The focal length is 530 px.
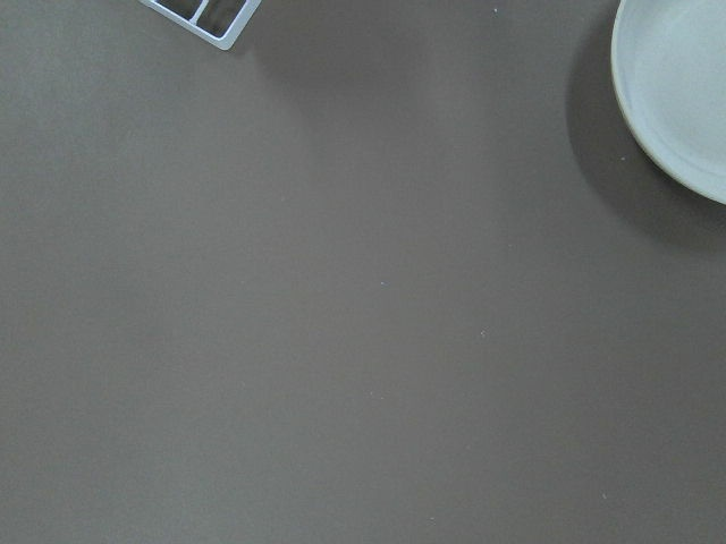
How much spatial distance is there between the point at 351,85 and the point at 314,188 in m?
0.077

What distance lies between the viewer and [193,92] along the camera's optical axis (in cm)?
37.1

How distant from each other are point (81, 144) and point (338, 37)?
0.196m

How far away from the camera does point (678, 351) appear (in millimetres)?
344

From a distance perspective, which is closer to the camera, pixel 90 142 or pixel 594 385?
pixel 594 385

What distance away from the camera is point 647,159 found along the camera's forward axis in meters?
0.355

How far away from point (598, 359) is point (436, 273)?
4.71 inches

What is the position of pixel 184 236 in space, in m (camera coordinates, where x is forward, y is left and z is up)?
(0.363, 0.123, 0.027)

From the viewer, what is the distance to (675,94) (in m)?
0.355

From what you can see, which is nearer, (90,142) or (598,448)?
(598,448)

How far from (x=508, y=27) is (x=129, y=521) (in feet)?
1.387

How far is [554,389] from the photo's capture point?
34.6cm

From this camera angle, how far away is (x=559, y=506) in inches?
13.39

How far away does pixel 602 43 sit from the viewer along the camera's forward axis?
1.190ft

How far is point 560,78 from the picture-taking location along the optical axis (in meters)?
0.362

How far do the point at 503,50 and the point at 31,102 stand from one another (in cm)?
33.5

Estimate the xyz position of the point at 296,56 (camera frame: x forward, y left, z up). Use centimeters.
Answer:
(37.0, 4.7, 15.4)

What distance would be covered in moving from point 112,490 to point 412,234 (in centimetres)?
26.4

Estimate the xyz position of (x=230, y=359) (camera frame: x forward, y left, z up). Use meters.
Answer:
(0.355, 0.089, -0.057)

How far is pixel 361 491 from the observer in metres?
0.346
